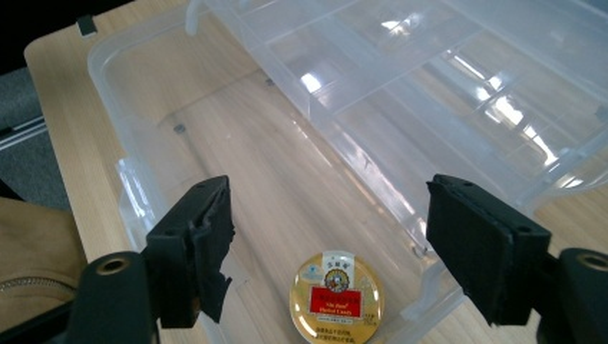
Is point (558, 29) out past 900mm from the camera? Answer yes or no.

no

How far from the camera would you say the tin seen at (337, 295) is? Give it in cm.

about 22.7cm

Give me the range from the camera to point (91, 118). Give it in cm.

about 36.6cm

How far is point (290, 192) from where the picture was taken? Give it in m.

about 0.300m

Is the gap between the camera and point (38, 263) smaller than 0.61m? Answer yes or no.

yes

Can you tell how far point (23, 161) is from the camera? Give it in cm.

about 113.8cm

